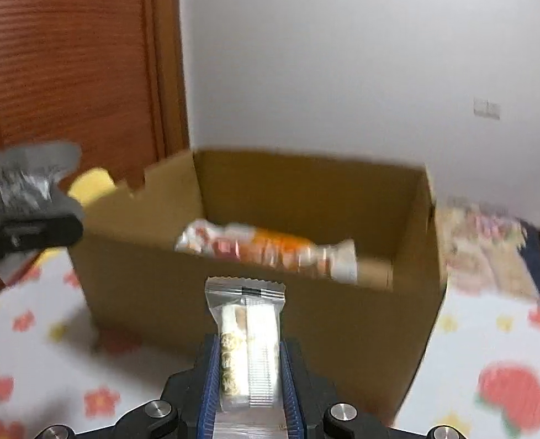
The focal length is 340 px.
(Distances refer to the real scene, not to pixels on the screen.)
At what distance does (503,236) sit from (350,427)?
132.8 centimetres

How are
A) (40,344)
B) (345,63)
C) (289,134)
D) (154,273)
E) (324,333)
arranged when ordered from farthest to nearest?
(289,134) > (345,63) > (40,344) > (154,273) > (324,333)

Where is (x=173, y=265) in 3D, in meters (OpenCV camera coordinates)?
(-0.064, 0.030, 0.218)

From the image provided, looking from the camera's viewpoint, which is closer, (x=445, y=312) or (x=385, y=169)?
(x=445, y=312)

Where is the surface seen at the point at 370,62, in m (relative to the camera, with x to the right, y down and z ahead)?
(0.590, -0.920, 1.776)

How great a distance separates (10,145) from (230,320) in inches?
36.46

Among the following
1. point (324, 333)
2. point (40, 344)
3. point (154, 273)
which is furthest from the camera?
point (40, 344)

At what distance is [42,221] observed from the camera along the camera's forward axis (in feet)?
0.45

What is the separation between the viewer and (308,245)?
40.9 centimetres

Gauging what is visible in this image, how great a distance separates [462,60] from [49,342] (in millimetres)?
2112

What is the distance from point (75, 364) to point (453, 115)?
2.05 meters

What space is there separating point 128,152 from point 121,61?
1.129ft

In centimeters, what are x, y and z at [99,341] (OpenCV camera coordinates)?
(-16.8, 11.7, 28.9)

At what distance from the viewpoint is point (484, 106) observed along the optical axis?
63.15 inches

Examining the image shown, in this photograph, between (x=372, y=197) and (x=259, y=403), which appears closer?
(x=259, y=403)

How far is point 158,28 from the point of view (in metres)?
1.16

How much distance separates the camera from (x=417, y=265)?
10.03 inches

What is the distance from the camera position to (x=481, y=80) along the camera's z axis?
155.0cm

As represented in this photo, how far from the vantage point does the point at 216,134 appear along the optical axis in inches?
92.03

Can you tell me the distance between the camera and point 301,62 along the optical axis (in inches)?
75.69

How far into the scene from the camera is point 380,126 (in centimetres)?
191.2

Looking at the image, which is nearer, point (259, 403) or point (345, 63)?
point (259, 403)

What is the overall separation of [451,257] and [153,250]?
0.99 meters
